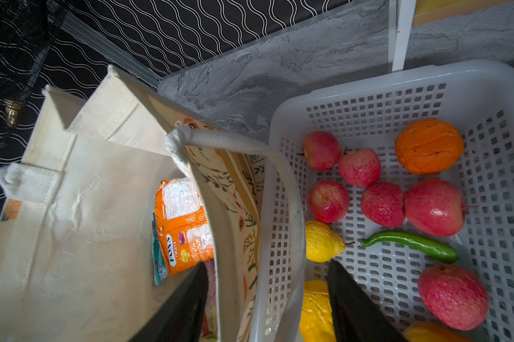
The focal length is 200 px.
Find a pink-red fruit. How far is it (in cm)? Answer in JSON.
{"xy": [453, 295], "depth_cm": 19.6}
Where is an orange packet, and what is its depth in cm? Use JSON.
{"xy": [183, 228], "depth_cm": 28.6}
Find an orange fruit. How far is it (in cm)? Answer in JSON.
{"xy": [430, 146], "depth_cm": 23.9}
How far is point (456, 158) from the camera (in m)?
0.234
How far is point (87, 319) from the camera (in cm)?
23.1
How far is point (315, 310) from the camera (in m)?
0.242
